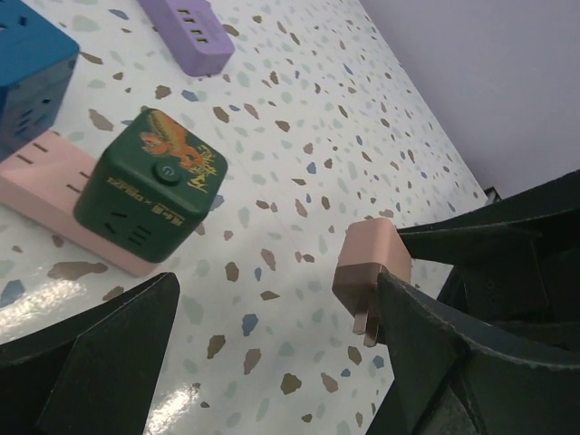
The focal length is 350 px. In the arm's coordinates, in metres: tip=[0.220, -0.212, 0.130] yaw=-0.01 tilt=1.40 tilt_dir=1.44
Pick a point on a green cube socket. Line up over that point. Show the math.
Green cube socket: at (149, 192)
Spot straight below the gripper: (175, 331)
Error right in the picture: about -0.050 m
Error up in the picture: about 0.042 m
Picture right, in the arm's axes = (cos(yaw), sin(yaw)) = (cos(-0.01), sin(-0.01)) = (1.000, -0.010)
Picture up, in the arm's axes = (-sin(yaw), cos(yaw)) = (0.010, 1.000)
Move = error right * picture right + error up * picture up = -0.050 * (1.000, -0.010) + 0.042 * (0.010, 1.000) = (-0.050, 0.043) m
Target = tip + move = (0.220, -0.212) + (-0.050, 0.043) = (0.170, -0.169) m
Distance to move = sqrt((-0.050)^2 + 0.043^2) = 0.066 m
Lined up already (within 0.02 m)? 0.066 >= 0.02, so no
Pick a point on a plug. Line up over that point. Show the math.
Plug: at (373, 249)
Spot straight below the gripper: (175, 331)
Error right in the picture: about 0.047 m
Error up in the picture: about 0.020 m
Picture right, in the arm's axes = (cos(yaw), sin(yaw)) = (cos(-0.01), sin(-0.01)) = (1.000, -0.010)
Picture up, in the arm's axes = (-sin(yaw), cos(yaw)) = (0.010, 1.000)
Move = error right * picture right + error up * picture up = 0.047 * (1.000, -0.010) + 0.020 * (0.010, 1.000) = (0.047, 0.020) m
Target = tip + move = (0.220, -0.212) + (0.047, 0.020) = (0.267, -0.192) m
Distance to move = sqrt(0.047^2 + 0.020^2) = 0.051 m
Lined up already (within 0.02 m)? 0.051 >= 0.02, so no
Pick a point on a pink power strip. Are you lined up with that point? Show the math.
Pink power strip: at (45, 176)
Spot straight below the gripper: (175, 331)
Error right in the picture: about -0.097 m
Error up in the picture: about 0.066 m
Picture right, in the arm's axes = (cos(yaw), sin(yaw)) = (cos(-0.01), sin(-0.01)) = (1.000, -0.010)
Picture up, in the arm's axes = (-sin(yaw), cos(yaw)) = (0.010, 1.000)
Move = error right * picture right + error up * picture up = -0.097 * (1.000, -0.010) + 0.066 * (0.010, 1.000) = (-0.096, 0.067) m
Target = tip + move = (0.220, -0.212) + (-0.096, 0.067) = (0.124, -0.145) m
Distance to move = sqrt((-0.096)^2 + 0.067^2) = 0.117 m
Lined up (within 0.02 m)? 0.117 >= 0.02, so no
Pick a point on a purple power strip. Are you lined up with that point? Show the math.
Purple power strip: at (190, 29)
Spot straight below the gripper: (175, 331)
Error right in the picture: about -0.042 m, ignoring height (the point only appears right of the landing spot because of the viewpoint)
Error up in the picture: about 0.254 m
Picture right, in the arm's axes = (cos(yaw), sin(yaw)) = (cos(-0.01), sin(-0.01)) = (1.000, -0.010)
Picture up, in the arm's axes = (-sin(yaw), cos(yaw)) = (0.010, 1.000)
Move = error right * picture right + error up * picture up = -0.042 * (1.000, -0.010) + 0.254 * (0.010, 1.000) = (-0.039, 0.254) m
Target = tip + move = (0.220, -0.212) + (-0.039, 0.254) = (0.181, 0.042) m
Distance to move = sqrt((-0.039)^2 + 0.254^2) = 0.257 m
Lined up (within 0.02 m)? 0.257 >= 0.02, so no
